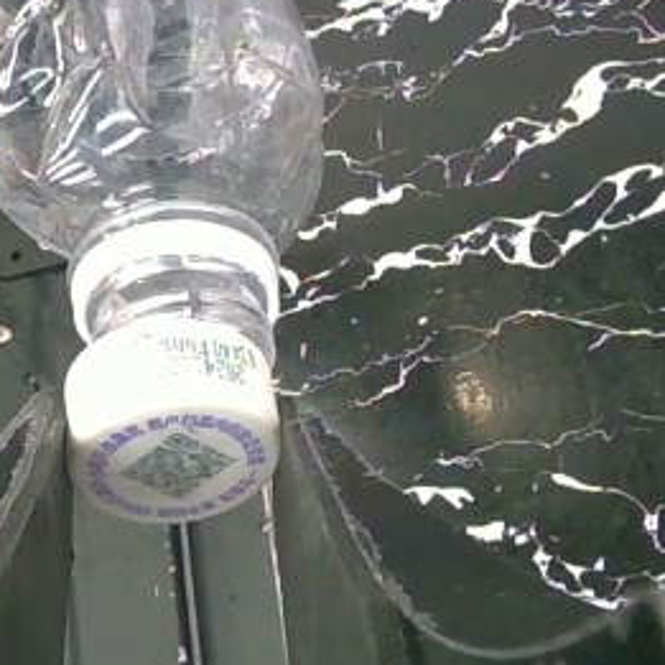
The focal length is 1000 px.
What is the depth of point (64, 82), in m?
0.157
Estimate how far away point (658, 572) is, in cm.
37.1
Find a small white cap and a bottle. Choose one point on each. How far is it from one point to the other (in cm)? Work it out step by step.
Small white cap: pixel (169, 398), depth ≈ 12.3 cm
Bottle: pixel (154, 115), depth ≈ 15.2 cm
Offset across the image ≈ 4.0 cm
Depth offset = 15.2 − 12.3 = 2.9 cm
Straight-line distance = √(offset across the image² + depth offset²) = √(4.0² + 2.9²) = 4.9 cm
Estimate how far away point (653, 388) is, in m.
0.396
